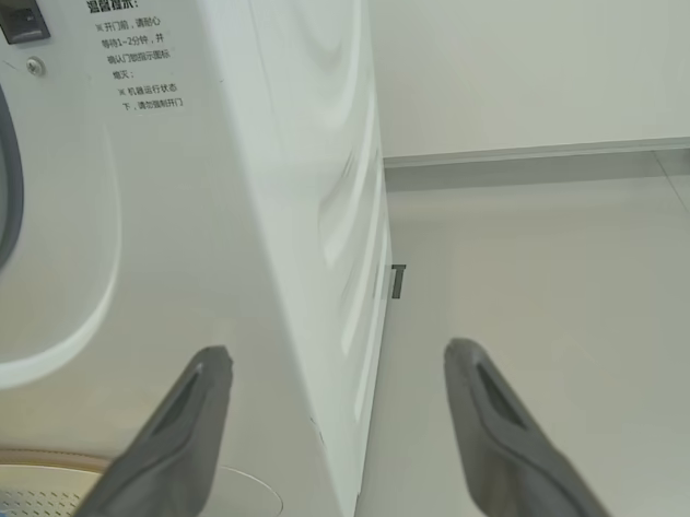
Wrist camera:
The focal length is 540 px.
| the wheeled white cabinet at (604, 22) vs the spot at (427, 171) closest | The wheeled white cabinet at (604, 22) |
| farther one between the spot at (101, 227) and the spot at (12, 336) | The spot at (12, 336) |
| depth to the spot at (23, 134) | 27.8 cm |
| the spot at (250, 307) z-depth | 30.5 cm |
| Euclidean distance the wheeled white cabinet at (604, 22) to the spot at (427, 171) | 37.9 cm |
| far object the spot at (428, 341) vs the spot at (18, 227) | The spot at (428, 341) |
